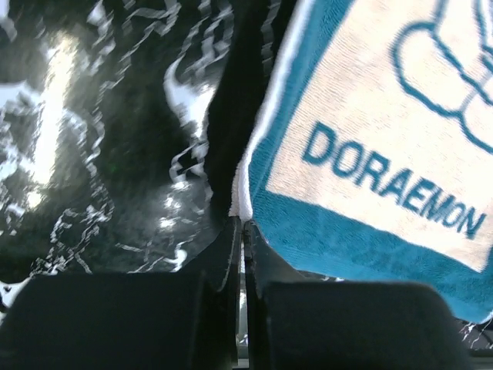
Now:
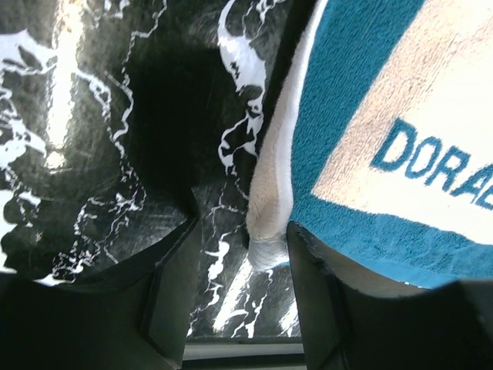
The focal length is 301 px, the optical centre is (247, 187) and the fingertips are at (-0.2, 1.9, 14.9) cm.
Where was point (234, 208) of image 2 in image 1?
[188, 220]
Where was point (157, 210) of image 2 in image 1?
[122, 221]
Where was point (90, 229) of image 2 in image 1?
[65, 236]
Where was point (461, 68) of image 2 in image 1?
[366, 85]
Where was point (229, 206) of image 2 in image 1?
[183, 218]
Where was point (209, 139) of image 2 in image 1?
[164, 162]
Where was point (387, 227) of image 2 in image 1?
[328, 220]
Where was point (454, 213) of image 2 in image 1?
[385, 212]
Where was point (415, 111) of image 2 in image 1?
[332, 117]
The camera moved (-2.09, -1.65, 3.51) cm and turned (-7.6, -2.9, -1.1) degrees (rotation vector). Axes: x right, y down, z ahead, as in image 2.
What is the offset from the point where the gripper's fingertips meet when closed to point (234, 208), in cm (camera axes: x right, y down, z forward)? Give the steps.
Match in image 1: (188, 220)
Lens distortion: small
With the camera's turn undone = (188, 220) rotated by (7.6, 2.9, 1.1) degrees = (204, 179)
Disparity in x = 204 - 234 = -30 px
Pixels from centre = 204 - 247 = -43 px
Depth = (focal length · move right - pixels from centre · move ahead) / disparity = (301 · (-2.09) - (-43) · 3.51) / (-30) = (-629.09 - (-150.93)) / (-30) = -478.16 / (-30) = 15.9 cm
Right of the camera = (x - centre x) · depth / focal length = (234 - 247) · 15.9 / 301 = -0.7 cm
Down from the camera = (y - centre y) · depth / focal length = (208 - 187) · 15.9 / 301 = 1.1 cm
From the fingertips = (right, down, depth) - fingertips = (-0.7, 1.1, 15.9) - (-0.2, 1.9, 14.9) = (-0.5, -0.8, 1.0) cm
Would the fingertips close on that exact spot? maybe
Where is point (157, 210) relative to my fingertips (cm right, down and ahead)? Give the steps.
Match in image 1: (122, 221)
Lens distortion: small
With the camera's turn undone = (122, 221) rotated by (7.6, 2.9, 1.1) degrees = (140, 178)
Disparity in y = 178 - 210 = -32 px
Pixels from centre = 178 - 187 = -9 px
Depth = (focal length · move down - pixels from centre · move ahead) / disparity = (301 · (-1.65) - (-9) · 3.51) / (-32) = (-496.65 - (-31.59)) / (-32) = -465.06 / (-32) = 14.5 cm
Right of the camera = (x - centre x) · depth / focal length = (157 - 247) · 14.5 / 301 = -4.3 cm
Down from the camera = (y - centre y) · depth / focal length = (210 - 187) · 14.5 / 301 = 1.1 cm
From the fingertips = (right, down, depth) - fingertips = (-4.3, 1.1, 14.5) - (-0.2, 1.9, 14.9) = (-4.1, -0.8, -0.4) cm
Would the fingertips close on that exact spot? maybe
